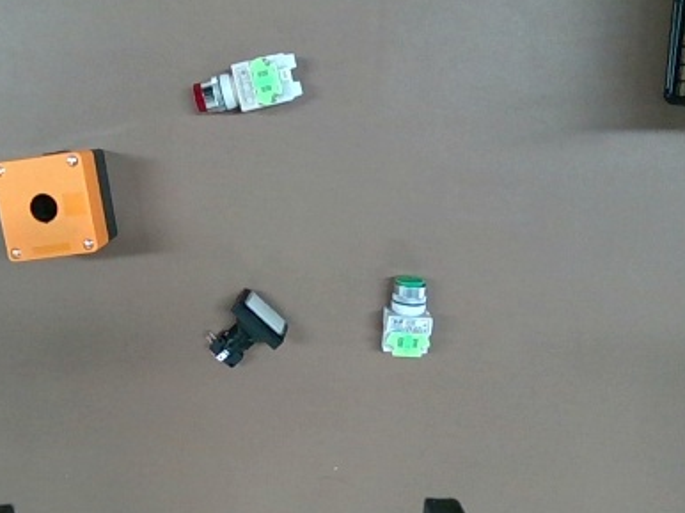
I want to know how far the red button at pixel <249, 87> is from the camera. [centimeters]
The red button at pixel <249, 87> sits about 52.4 cm away.
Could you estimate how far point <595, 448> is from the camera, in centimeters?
It's roughly 64.0 cm from the lens.
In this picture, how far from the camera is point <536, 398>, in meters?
0.626 m from the camera.
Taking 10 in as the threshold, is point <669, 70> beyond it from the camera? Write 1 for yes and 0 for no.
1
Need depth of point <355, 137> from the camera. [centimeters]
It's 56.7 cm away.
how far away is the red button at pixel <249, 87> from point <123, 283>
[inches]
Roughly 7.9 in in a straight line.
